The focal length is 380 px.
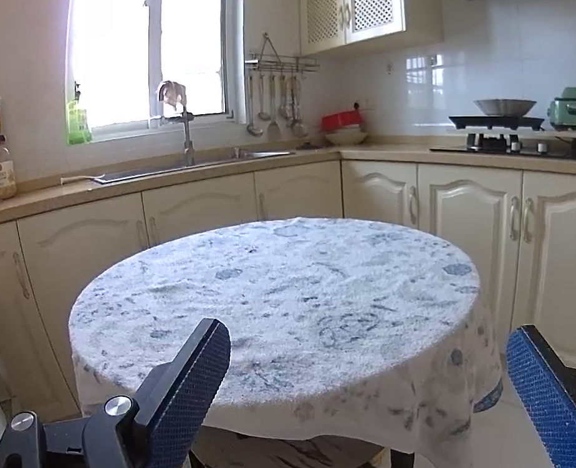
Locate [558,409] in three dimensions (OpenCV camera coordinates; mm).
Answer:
(60, 42, 67)

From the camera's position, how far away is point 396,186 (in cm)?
141.3

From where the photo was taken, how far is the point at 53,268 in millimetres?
1014

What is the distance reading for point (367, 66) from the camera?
203.3cm

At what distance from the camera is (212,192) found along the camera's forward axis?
4.270 ft

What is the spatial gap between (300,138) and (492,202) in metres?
1.243

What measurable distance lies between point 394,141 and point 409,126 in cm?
11.8

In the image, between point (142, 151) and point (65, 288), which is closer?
point (65, 288)

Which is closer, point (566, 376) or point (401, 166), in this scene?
point (566, 376)

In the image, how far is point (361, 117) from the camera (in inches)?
83.04

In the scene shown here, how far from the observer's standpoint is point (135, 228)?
1.160 meters

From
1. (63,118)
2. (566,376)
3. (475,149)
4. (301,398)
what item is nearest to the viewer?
(566,376)

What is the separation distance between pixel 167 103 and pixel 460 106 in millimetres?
1341

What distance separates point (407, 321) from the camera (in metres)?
0.364

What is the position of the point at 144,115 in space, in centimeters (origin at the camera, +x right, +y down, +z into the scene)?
(-71.6, -55.4, 173.2)

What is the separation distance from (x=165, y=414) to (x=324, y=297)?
1.221 ft

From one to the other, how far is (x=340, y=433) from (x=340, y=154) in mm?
1416

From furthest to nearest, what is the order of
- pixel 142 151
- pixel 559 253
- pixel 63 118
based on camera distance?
pixel 142 151
pixel 63 118
pixel 559 253

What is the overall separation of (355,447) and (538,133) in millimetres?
1235

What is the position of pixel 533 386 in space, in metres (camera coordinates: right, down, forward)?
(0.063, 0.042, 0.082)

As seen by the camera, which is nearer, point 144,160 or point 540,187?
point 540,187

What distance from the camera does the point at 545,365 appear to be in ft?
0.257

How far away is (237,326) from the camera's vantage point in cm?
39.8
